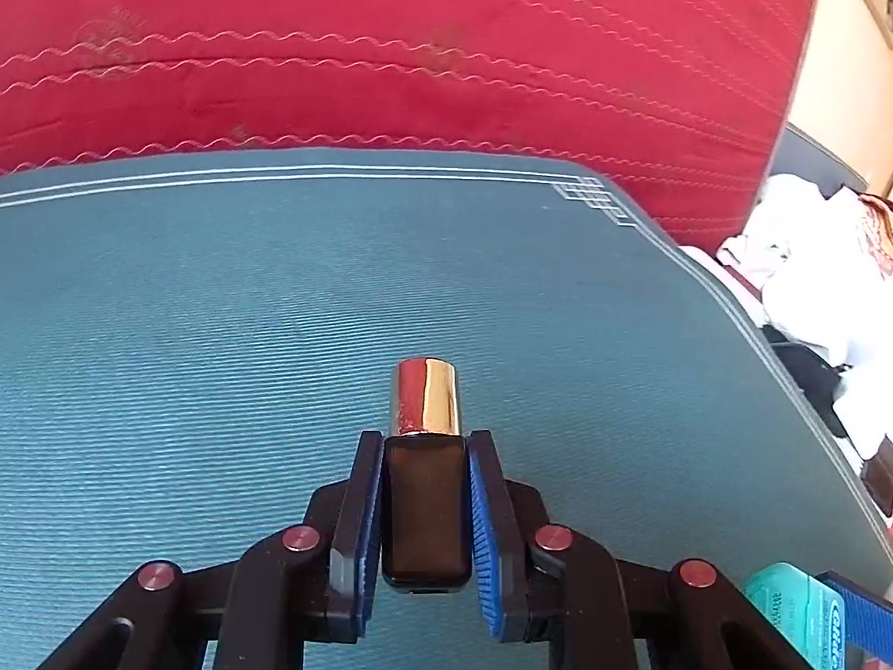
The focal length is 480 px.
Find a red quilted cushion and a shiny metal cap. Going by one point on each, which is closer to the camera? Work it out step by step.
Red quilted cushion: at (651, 10), depth ≈ 48.8 cm
Shiny metal cap: at (426, 388), depth ≈ 11.8 cm
Comparison: 11.8 < 48.8
Closer to the camera: shiny metal cap
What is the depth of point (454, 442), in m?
0.107
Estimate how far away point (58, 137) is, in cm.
30.5
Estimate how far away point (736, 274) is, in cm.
89.1
